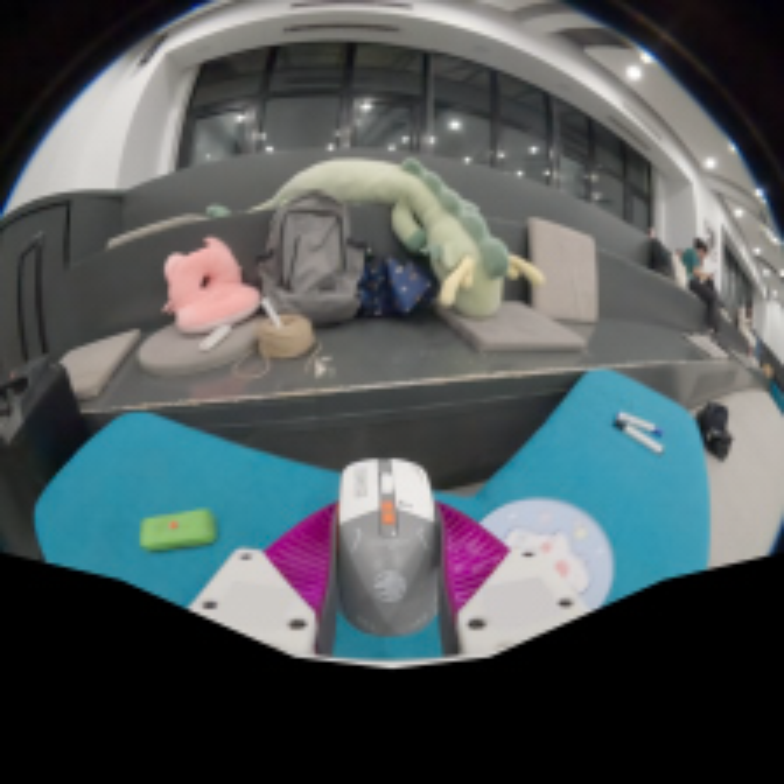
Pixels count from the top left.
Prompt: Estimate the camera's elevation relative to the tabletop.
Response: about 30.8 cm

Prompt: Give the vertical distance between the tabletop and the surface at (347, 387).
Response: about 0.0 cm

